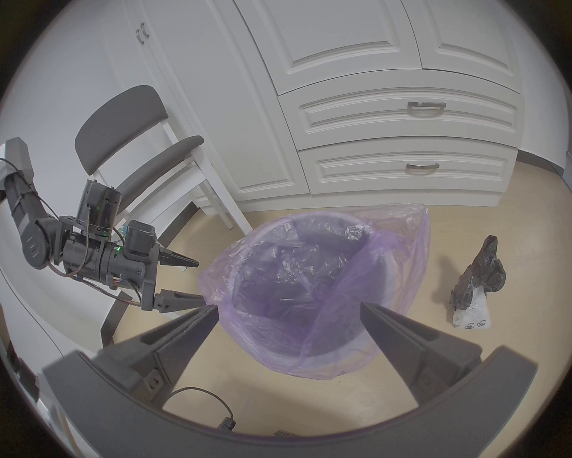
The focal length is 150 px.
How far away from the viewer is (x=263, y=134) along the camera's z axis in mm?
469

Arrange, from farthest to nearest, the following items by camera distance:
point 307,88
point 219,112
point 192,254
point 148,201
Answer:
point 192,254 → point 219,112 → point 307,88 → point 148,201

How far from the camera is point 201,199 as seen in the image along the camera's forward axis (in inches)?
34.61

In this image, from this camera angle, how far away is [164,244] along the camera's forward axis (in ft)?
3.047

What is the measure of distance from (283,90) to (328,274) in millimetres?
488

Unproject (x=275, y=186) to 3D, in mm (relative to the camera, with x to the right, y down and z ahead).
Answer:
(-44, -180, 632)

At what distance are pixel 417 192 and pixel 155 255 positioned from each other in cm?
71.4

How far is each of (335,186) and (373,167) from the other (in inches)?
5.94

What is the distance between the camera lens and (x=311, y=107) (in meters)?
0.360

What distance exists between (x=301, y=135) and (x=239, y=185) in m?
0.383

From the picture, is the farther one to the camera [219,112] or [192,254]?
[192,254]

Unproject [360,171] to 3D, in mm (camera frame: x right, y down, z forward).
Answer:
(244, -192, 461)

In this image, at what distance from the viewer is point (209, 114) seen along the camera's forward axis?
45.6 cm

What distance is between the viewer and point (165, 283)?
668 millimetres

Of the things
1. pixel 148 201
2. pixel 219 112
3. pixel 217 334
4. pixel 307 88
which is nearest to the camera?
pixel 148 201

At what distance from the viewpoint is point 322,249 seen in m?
0.275

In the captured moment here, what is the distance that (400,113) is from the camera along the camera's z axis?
283 mm

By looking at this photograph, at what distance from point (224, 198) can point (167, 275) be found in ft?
2.335

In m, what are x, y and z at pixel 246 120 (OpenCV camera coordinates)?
(-0.132, -0.368, 0.446)

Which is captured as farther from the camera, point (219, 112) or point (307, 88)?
point (219, 112)

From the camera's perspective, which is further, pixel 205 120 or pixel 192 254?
pixel 192 254

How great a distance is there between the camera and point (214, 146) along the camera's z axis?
0.562 meters

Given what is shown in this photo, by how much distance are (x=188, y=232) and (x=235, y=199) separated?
47.2cm
